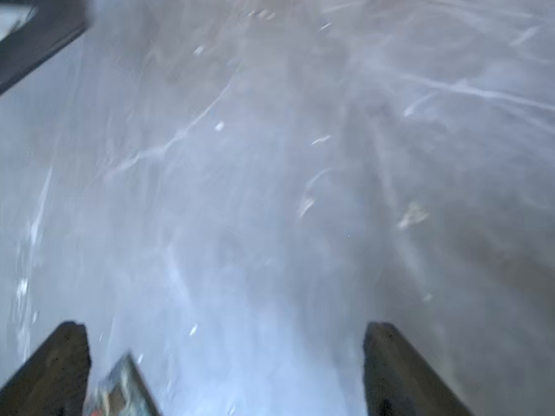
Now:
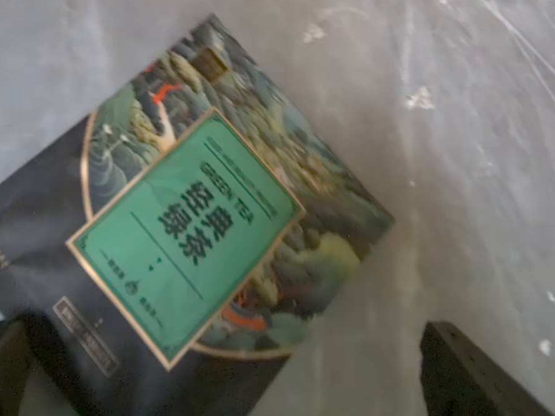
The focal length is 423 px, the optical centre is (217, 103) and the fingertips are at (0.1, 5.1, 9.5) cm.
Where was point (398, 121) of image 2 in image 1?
[397, 244]
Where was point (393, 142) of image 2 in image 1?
[398, 266]
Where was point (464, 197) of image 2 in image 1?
[488, 291]
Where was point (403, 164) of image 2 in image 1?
[412, 282]
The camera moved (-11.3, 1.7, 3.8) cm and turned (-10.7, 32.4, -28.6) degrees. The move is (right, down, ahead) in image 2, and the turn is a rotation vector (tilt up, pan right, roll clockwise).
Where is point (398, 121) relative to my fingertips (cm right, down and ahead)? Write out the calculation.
In image 1: (397, 244)
Lens distortion: small
Corrected for the turn = (397, 244) rotated by (10.7, -32.4, 28.6) degrees = (91, 164)
Disparity in x = 91 - 398 = -307 px
Pixels from centre = 91 - 217 = -126 px
Depth = (focal length * move right - pixels from centre * move ahead) / disparity = (423 * (-11.3) - (-126) * 3.8) / (-307) = (-4779.9 - (-478.8)) / (-307) = -4301.1 / (-307) = 14.0 cm
Right of the camera = (x - centre x) * depth / focal length = (398 - 217) * 14.0 / 423 = 6.0 cm
Down from the camera = (y - centre y) * depth / focal length = (121 - 103) * 14.0 / 423 = 0.6 cm
From the fingertips = (right, down, depth) - fingertips = (6.0, 0.6, 14.0) - (0.1, 5.1, 9.5) = (5.9, -4.5, 4.5) cm
Is that point where the fingertips would close? no
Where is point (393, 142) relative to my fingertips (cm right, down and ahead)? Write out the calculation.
In image 1: (398, 266)
Lens distortion: small
Corrected for the turn = (398, 266) rotated by (10.7, -32.4, 28.6) degrees = (81, 182)
Disparity in x = 81 - 393 = -312 px
Pixels from centre = 81 - 217 = -136 px
Depth = (focal length * move right - pixels from centre * move ahead) / disparity = (423 * (-11.3) - (-136) * 3.8) / (-312) = (-4779.9 - (-516.8)) / (-312) = -4263.1 / (-312) = 13.7 cm
Right of the camera = (x - centre x) * depth / focal length = (393 - 217) * 13.7 / 423 = 5.7 cm
Down from the camera = (y - centre y) * depth / focal length = (142 - 103) * 13.7 / 423 = 1.3 cm
From the fingertips = (right, down, depth) - fingertips = (5.7, 1.3, 13.7) - (0.1, 5.1, 9.5) = (5.6, -3.8, 4.2) cm
Is that point where the fingertips would close? no
